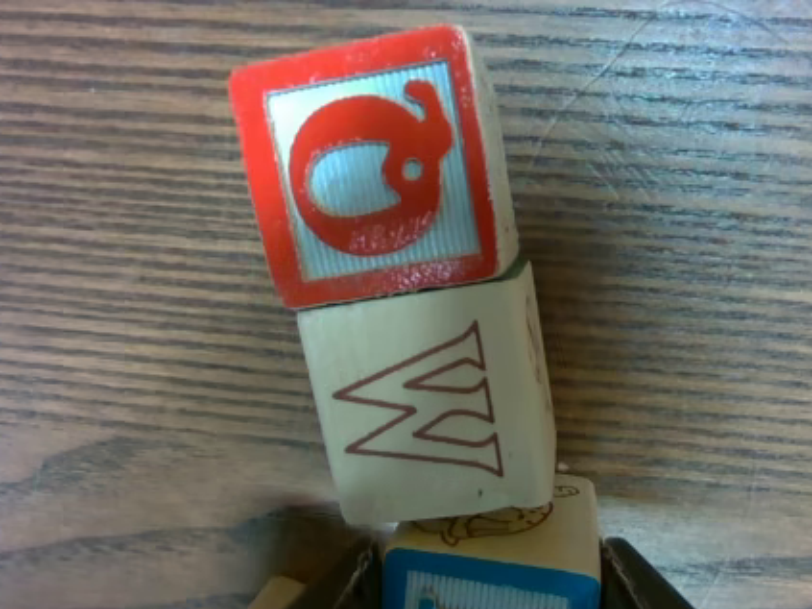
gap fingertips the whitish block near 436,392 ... 3 cm
